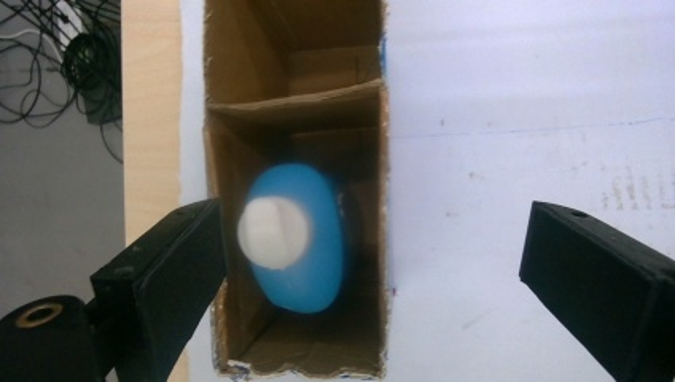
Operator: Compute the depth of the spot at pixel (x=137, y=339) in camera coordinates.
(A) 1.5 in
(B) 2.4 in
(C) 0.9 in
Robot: (B) 2.4 in
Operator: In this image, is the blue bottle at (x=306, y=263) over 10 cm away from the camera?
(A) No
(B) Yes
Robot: (B) Yes
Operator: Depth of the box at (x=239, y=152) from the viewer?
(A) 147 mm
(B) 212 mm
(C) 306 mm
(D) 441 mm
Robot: (B) 212 mm
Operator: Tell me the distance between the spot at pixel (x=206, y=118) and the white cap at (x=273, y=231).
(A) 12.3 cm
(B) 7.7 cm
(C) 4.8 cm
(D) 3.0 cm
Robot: (B) 7.7 cm
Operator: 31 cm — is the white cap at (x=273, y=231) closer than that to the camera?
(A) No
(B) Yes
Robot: (B) Yes
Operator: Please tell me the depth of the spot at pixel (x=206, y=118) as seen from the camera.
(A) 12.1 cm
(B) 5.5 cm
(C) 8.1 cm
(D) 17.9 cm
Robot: (D) 17.9 cm
